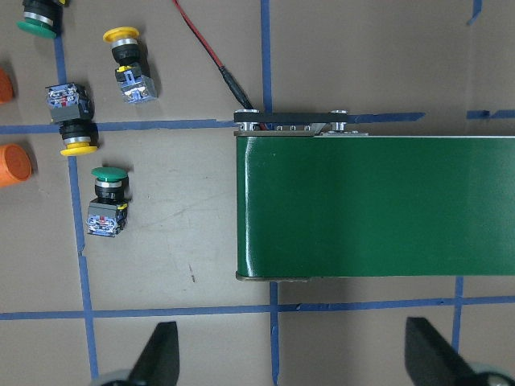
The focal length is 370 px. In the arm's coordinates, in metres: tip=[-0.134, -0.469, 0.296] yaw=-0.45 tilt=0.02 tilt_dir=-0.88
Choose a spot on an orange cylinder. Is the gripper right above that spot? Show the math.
Orange cylinder: at (14, 162)
Spot straight below the gripper: (269, 222)
Gap right in the picture ≈ -0.287 m
Gap up in the picture ≈ 0.069 m
Picture right, in the arm's axes = (cos(yaw), sin(yaw)) = (cos(-0.45), sin(-0.45)) = (0.900, -0.435)
Picture up, in the arm's axes = (-sin(yaw), cos(yaw)) = (0.435, 0.900)
Move = gap right · picture right + gap up · picture up = -0.287 · (0.900, -0.435) + 0.069 · (0.435, 0.900) = (-0.228, 0.187) m
Goal = tip + move = (-0.134, -0.469) + (-0.228, 0.187) = (-0.362, -0.282) m
Distance to move = √((-0.228)² + 0.187²) = 0.295 m
Lined up (within 0.02 m)? 0.295 ≥ 0.02, so no
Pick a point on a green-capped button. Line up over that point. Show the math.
Green-capped button: at (106, 174)
Spot straight below the gripper: (269, 222)
Gap right in the picture ≈ -0.182 m
Gap up in the picture ≈ 0.052 m
Picture right, in the arm's axes = (cos(yaw), sin(yaw)) = (cos(-0.45), sin(-0.45)) = (0.900, -0.435)
Picture up, in the arm's axes = (-sin(yaw), cos(yaw)) = (0.435, 0.900)
Move = gap right · picture right + gap up · picture up = -0.182 · (0.900, -0.435) + 0.052 · (0.435, 0.900) = (-0.141, 0.126) m
Goal = tip + move = (-0.134, -0.469) + (-0.141, 0.126) = (-0.275, -0.343) m
Distance to move = √((-0.141)² + 0.126²) = 0.189 m
Lined up before moving (within 0.02 m)? 0.189 ≥ 0.02, so no
